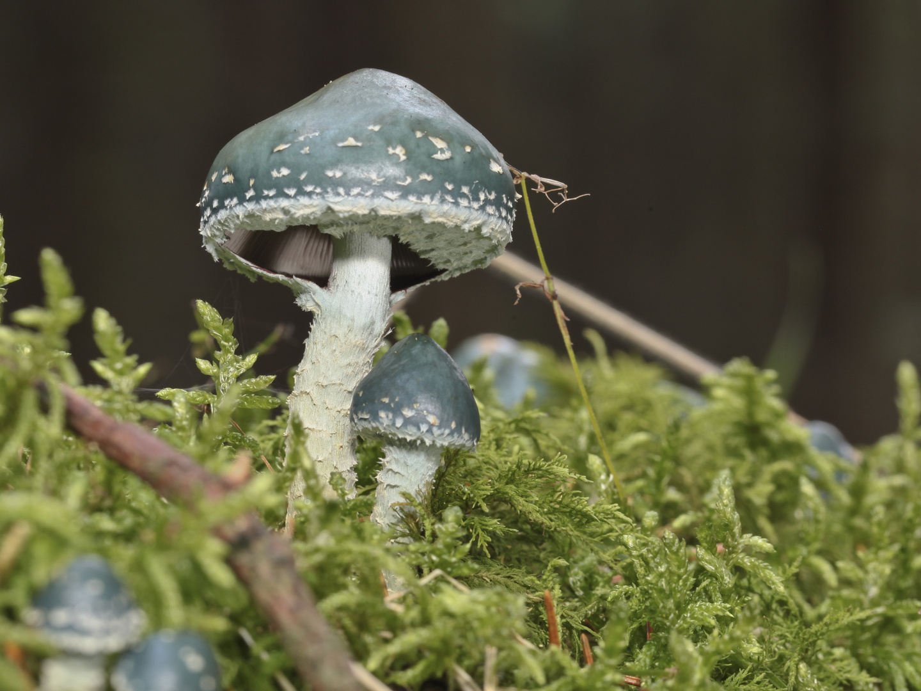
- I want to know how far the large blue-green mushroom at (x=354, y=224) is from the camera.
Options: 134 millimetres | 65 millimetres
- 134 millimetres
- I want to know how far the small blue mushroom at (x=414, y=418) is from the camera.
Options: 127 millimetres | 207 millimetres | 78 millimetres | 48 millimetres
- 127 millimetres
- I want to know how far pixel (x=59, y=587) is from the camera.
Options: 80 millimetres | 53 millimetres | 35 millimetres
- 80 millimetres
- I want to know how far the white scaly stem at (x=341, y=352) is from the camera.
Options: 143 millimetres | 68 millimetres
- 143 millimetres
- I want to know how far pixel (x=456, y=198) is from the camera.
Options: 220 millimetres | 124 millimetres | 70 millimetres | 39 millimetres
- 124 millimetres
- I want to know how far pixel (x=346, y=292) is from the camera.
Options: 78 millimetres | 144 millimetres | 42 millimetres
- 144 millimetres
